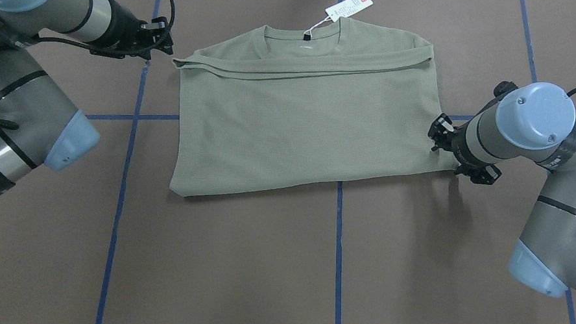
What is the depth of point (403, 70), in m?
0.92
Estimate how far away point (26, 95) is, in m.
0.55
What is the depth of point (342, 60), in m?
0.93
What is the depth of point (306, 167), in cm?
83.4
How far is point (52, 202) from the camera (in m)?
0.83
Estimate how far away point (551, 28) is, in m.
0.98
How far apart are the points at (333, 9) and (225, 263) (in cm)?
57.6
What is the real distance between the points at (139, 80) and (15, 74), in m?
0.40
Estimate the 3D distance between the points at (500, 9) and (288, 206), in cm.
62.9
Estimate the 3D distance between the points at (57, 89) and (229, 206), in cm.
33.9
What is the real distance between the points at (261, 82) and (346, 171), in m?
0.26
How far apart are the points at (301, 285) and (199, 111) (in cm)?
39.1
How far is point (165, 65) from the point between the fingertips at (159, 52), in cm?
12.7
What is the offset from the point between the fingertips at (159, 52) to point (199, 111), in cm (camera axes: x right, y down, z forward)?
4.8, 9.6, 7.2
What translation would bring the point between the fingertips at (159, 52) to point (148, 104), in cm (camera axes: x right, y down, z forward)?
-5.8, 8.0, 8.5
